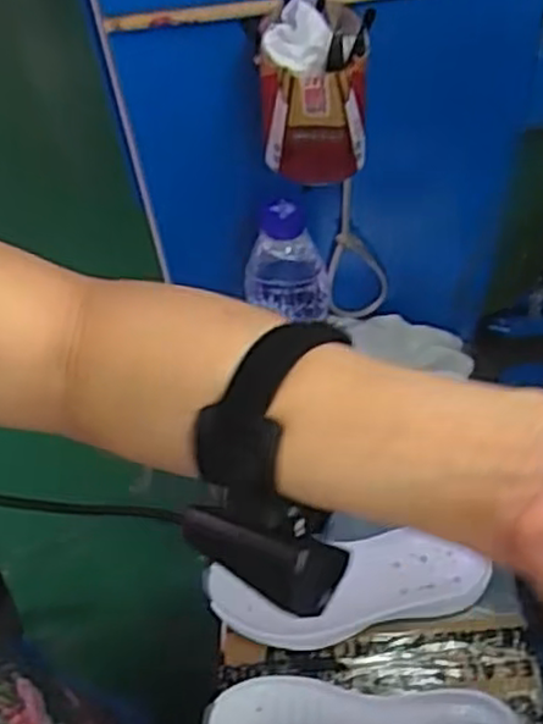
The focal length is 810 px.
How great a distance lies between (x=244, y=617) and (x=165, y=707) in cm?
76.1

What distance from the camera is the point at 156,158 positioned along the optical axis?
2.191 feet

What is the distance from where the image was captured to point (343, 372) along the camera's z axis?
0.966ft

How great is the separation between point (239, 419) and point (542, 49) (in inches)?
15.15

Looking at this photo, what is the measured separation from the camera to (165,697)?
4.181 feet

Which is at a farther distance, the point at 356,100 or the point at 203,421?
the point at 356,100

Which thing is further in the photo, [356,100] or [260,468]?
[356,100]

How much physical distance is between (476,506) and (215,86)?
0.434m

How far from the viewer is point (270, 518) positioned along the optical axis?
1.057 feet

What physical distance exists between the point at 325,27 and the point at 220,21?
0.075 metres

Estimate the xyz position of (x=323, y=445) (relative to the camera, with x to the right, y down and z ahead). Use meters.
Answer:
(0.020, 0.031, 0.291)

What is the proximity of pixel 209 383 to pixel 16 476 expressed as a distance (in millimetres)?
1167

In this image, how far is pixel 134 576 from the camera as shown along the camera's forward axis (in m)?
1.379

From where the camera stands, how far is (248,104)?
0.610m

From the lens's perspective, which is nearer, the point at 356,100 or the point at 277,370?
the point at 277,370

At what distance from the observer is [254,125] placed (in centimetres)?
63.1

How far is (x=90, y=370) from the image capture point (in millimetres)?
333

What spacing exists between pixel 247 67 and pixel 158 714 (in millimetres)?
1020

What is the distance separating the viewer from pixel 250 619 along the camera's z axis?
23.65 inches

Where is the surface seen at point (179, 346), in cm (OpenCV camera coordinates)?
(-3.3, -0.5, 32.7)

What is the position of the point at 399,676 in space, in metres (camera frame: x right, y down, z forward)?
(0.098, 0.240, 0.590)
